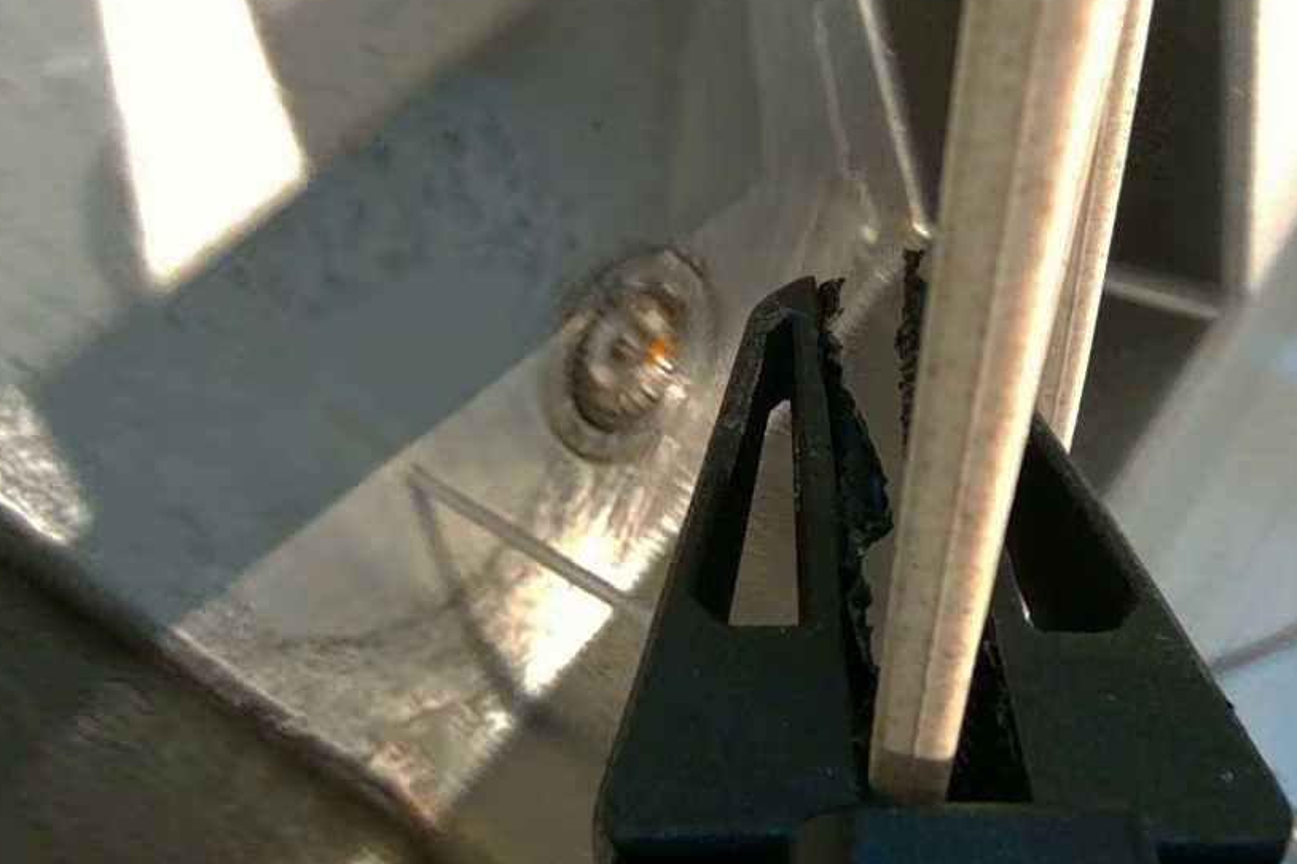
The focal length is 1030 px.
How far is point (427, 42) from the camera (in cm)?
16.3
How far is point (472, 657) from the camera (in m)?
0.510
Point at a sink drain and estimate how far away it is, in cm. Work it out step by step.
Location: (634, 335)
Endpoints: (567, 444), (688, 262)
Size in the image = √((688 − 567)² + (444 − 262)²) = 219 px
Physical size ≈ 11.3 cm
Depth = focal length × physical size ÷ size in the image = 1030 × 11.3 ÷ 219 = 53.1 cm
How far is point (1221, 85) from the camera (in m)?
0.498
